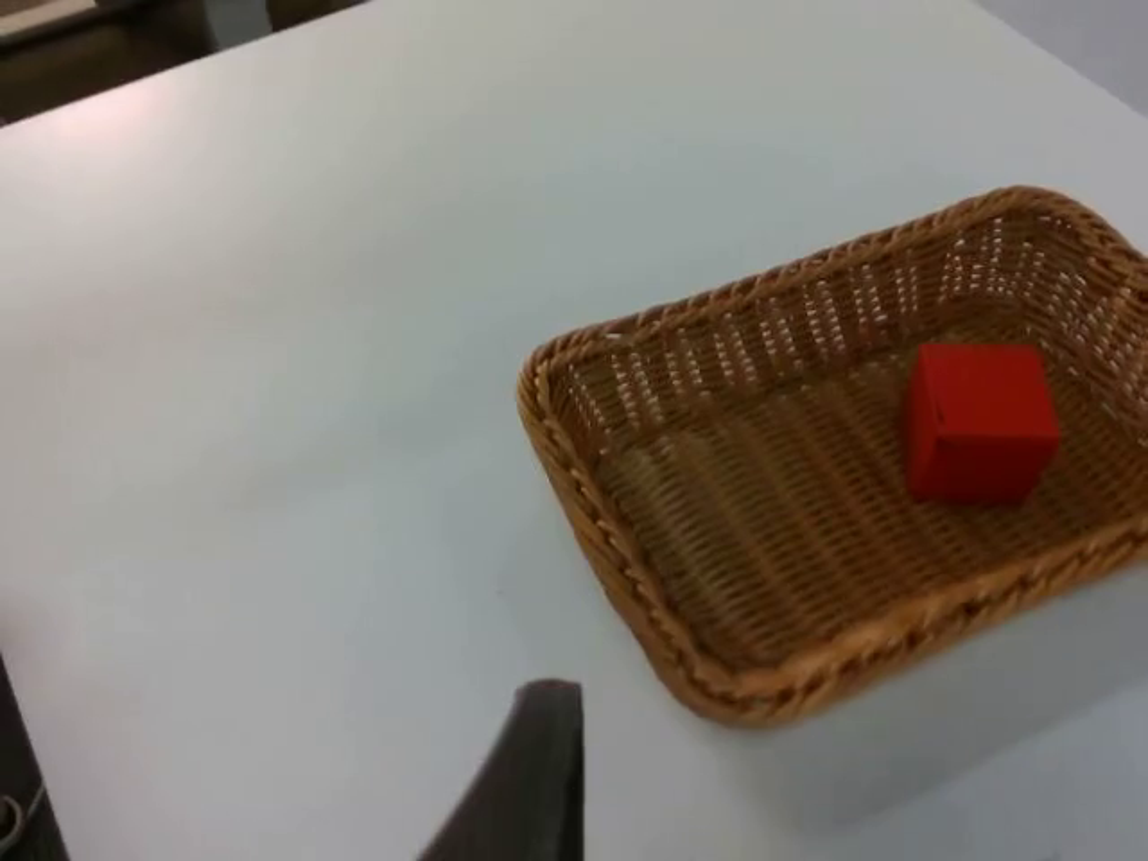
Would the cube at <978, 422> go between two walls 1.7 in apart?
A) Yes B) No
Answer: B
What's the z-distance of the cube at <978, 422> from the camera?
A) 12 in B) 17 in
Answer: B
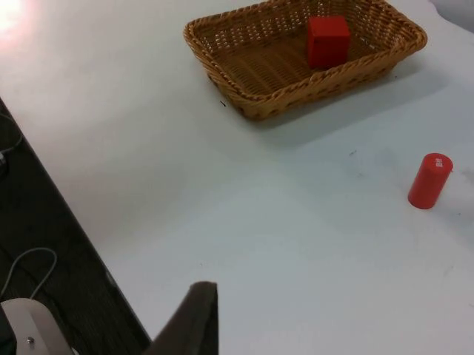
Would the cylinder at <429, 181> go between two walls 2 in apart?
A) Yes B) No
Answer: A
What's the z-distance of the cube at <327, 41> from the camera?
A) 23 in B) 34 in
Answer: A
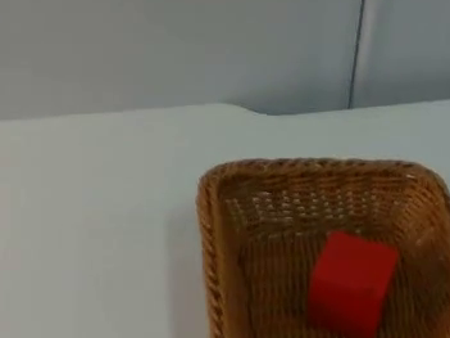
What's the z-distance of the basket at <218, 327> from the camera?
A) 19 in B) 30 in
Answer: A
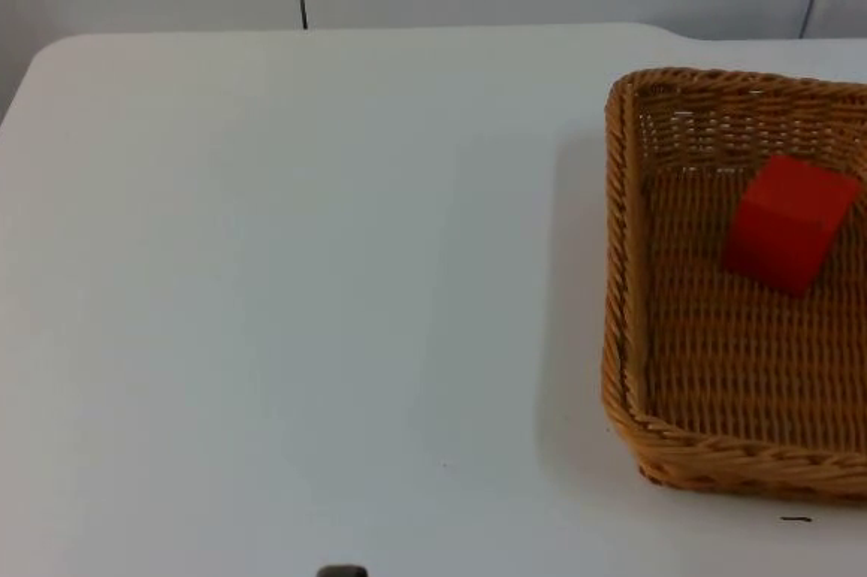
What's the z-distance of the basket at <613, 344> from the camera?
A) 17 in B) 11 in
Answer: A
